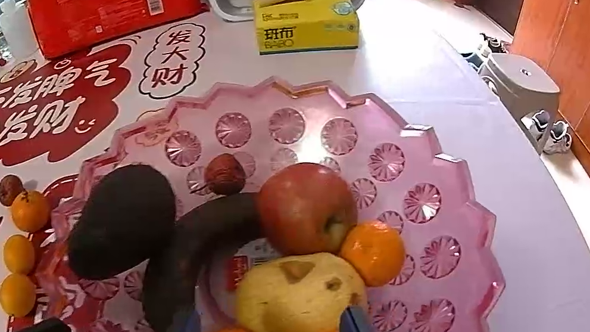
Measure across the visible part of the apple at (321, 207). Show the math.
Actual span ≈ 6.3 cm
Opposite edges: (258, 211), (356, 205)
Span in pixels = √((356 − 258)² + (211 − 205)²) = 98 px
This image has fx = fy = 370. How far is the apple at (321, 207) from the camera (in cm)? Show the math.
Distance from the camera = focal length × actual span / span in pixels = 370 × 6.3 / 98 = 23.8 cm
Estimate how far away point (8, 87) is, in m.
0.48
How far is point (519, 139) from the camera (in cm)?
33.3
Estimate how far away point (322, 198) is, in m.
0.22
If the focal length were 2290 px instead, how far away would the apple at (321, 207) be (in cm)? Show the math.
Distance from the camera = focal length × actual span / span in pixels = 2290 × 6.3 / 98 = 147.2 cm
